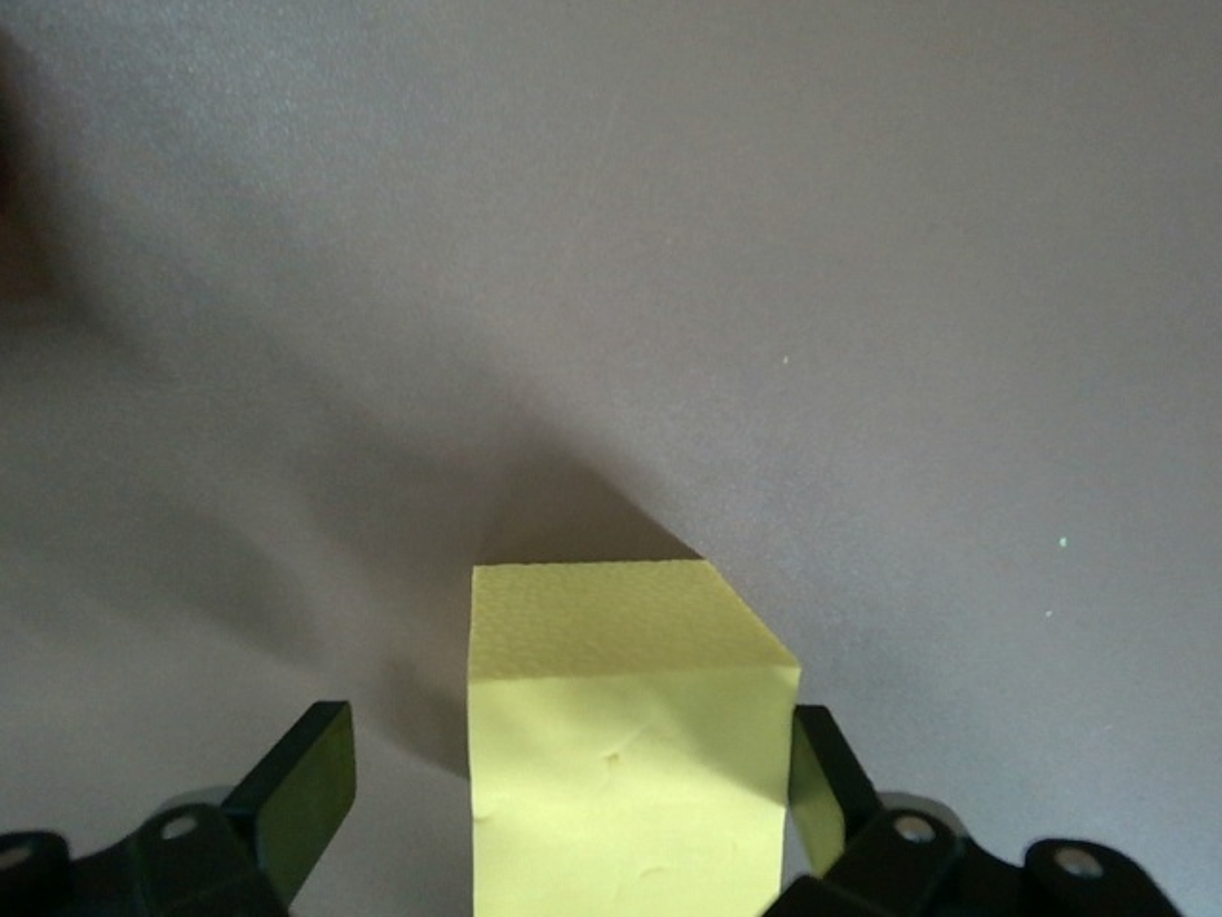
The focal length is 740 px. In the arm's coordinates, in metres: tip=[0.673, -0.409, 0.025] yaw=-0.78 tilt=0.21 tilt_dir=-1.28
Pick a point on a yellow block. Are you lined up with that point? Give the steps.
Yellow block: at (631, 765)
Going straight down, the gripper lands at: (570, 746)
Error right in the picture ~ 0.008 m
Error up in the picture ~ 0.015 m, after correcting for the viewing angle (in raw pixels, the point is below the landing spot)
Picture right, in the arm's axes = (cos(yaw), sin(yaw)) = (cos(-0.78), sin(-0.78)) = (0.711, -0.703)
Picture up, in the arm's axes = (-sin(yaw), cos(yaw)) = (0.703, 0.711)
Move = error right * picture right + error up * picture up = 0.008 * (0.711, -0.703) + 0.015 * (0.703, 0.711) = (0.016, 0.005) m
Goal = tip + move = (0.673, -0.409) + (0.016, 0.005) = (0.689, -0.404) m
Distance to move = sqrt(0.016**2 + 0.005**2) = 0.017 m
Lined up (within 0.02 m)? 0.017 < 0.02, so yes
